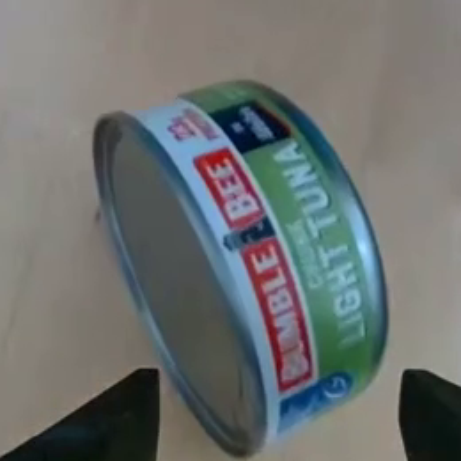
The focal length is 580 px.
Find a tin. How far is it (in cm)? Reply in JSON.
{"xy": [243, 236], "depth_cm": 10.1}
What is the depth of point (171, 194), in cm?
10.8
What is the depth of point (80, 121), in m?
0.174
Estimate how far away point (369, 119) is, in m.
0.202
